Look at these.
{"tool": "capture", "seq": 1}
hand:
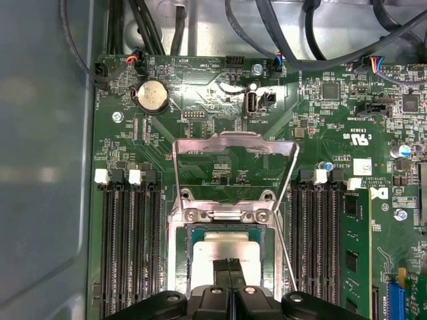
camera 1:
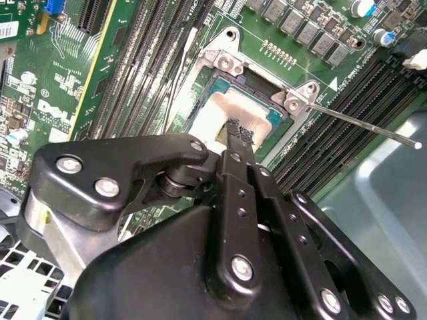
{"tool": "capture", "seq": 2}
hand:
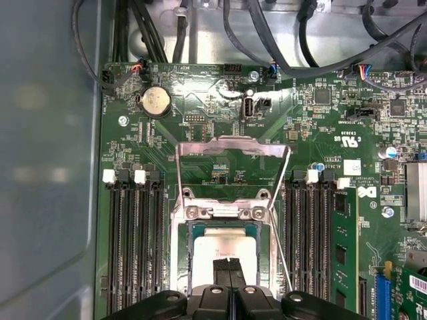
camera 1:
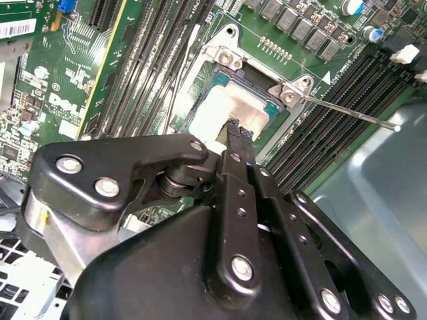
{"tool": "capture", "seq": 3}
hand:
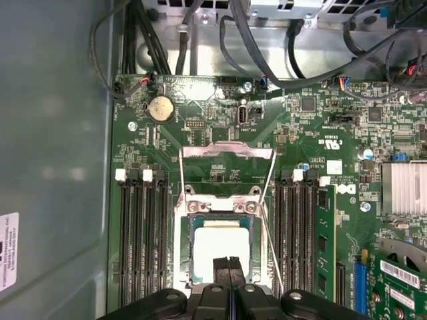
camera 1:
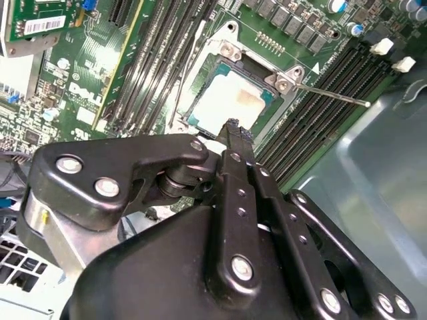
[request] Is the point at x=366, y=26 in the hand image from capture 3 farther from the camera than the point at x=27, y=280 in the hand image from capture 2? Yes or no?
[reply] Yes.
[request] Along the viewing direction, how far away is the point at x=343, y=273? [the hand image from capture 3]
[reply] About 20.7 centimetres.
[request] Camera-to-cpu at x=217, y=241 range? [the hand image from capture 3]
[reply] About 20.6 centimetres.
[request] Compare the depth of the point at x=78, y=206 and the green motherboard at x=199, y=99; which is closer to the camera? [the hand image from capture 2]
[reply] The point at x=78, y=206.
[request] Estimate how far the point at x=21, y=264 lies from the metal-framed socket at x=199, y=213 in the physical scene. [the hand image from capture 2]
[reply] About 10.3 centimetres.
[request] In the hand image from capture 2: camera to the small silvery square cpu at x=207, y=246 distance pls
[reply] About 18.0 centimetres.
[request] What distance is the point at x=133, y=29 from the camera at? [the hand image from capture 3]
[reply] About 23.5 centimetres.
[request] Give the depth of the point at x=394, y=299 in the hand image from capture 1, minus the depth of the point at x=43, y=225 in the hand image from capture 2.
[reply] 4.4 centimetres.
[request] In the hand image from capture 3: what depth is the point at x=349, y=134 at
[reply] About 22.3 centimetres.
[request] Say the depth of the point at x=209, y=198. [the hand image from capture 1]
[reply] About 17.8 centimetres.
